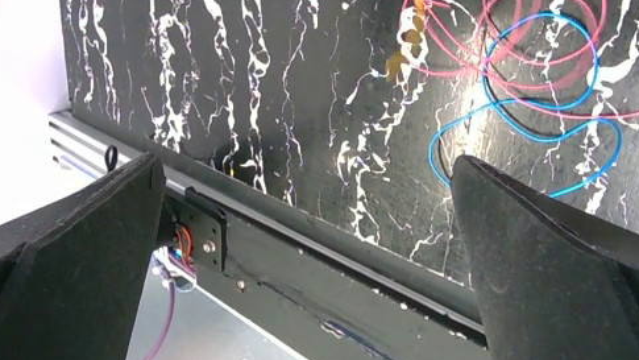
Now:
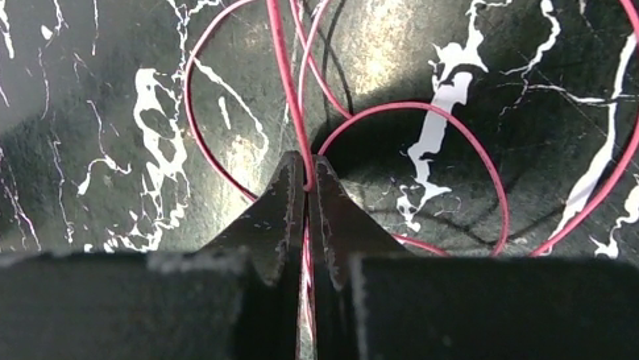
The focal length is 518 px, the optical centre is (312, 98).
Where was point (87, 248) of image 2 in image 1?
[344, 144]
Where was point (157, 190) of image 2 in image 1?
[405, 80]
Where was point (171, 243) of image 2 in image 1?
[411, 113]
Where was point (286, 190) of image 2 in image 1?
on the gripper
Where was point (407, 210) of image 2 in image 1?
[551, 37]
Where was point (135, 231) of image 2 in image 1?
[385, 115]
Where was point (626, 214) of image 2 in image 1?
out of view
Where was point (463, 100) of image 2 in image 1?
out of view
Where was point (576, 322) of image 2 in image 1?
on the gripper
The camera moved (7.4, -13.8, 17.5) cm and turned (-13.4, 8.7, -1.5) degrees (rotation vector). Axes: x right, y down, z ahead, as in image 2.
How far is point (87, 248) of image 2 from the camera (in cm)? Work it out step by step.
Same point in image 1: (344, 144)
Lens distortion: small
With the camera's turn undone = (344, 144) rotated by (13.4, -8.7, 1.5) degrees = (265, 22)
Disparity in y = 22 - 248 = -226 px
Pixels from centre = 22 - 98 = -76 px
Depth = (focal length * move down - pixels from centre * move ahead) / disparity = (518 * (-13.8) - (-76) * 17.5) / (-226) = (-7148.4 - (-1330)) / (-226) = -5818.4 / (-226) = 25.7 cm
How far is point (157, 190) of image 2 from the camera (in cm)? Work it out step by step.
Same point in image 1: (405, 80)
Lens distortion: small
With the camera's turn undone = (405, 80) rotated by (13.4, -8.7, 1.5) degrees = (329, -42)
Disparity in y = -42 - 190 = -232 px
Pixels from centre = -42 - 98 = -140 px
Depth = (focal length * move down - pixels from centre * move ahead) / disparity = (518 * (-13.8) - (-140) * 17.5) / (-232) = (-7148.4 - (-2450)) / (-232) = -4698.4 / (-232) = 20.3 cm
